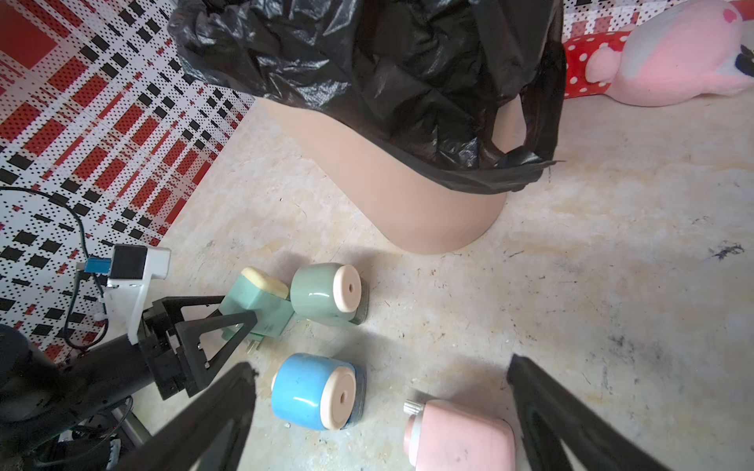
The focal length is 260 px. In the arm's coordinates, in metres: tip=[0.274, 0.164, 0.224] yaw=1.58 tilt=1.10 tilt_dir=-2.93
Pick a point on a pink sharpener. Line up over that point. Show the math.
Pink sharpener: at (454, 439)
Going straight down, the gripper lands at: (448, 404)
Gap right in the picture ≈ 0.002 m
Gap up in the picture ≈ -0.020 m
Picture right, in the arm's axes = (cos(yaw), sin(yaw)) = (cos(1.58), sin(1.58)) = (-0.009, 1.000)
Picture up, in the arm's axes = (-sin(yaw), cos(yaw)) = (-1.000, -0.009)
Move = gap right × picture right + gap up × picture up = 0.002 × (-0.009, 1.000) + (-0.020) × (-1.000, -0.009) = (0.020, 0.002) m
Goal = tip + move = (0.274, 0.164) + (0.020, 0.002) = (0.294, 0.166) m
Distance to move = √(0.020² + 0.002²) = 0.02010 m
Already lined up (within 0.02 m)? 0.02010 ≥ 0.02, so no
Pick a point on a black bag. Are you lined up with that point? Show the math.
Black bag: at (412, 69)
Going straight down, the gripper lands at: (448, 404)
Gap right in the picture ≈ 0.028 m (measured parallel to the ground, though from here the point appears left of the landing spot)
Gap up in the picture ≈ 0.130 m
Picture right, in the arm's axes = (cos(yaw), sin(yaw)) = (cos(1.58), sin(1.58)) = (-0.009, 1.000)
Picture up, in the arm's axes = (-sin(yaw), cos(yaw)) = (-1.000, -0.009)
Move = gap right × picture right + gap up × picture up = 0.028 × (-0.009, 1.000) + 0.130 × (-1.000, -0.009) = (-0.130, 0.027) m
Goal = tip + move = (0.274, 0.164) + (-0.130, 0.027) = (0.144, 0.191) m
Distance to move = √((-0.130)² + 0.027²) = 0.133 m
Lined up (within 0.02 m)? 0.133 ≥ 0.02, so no
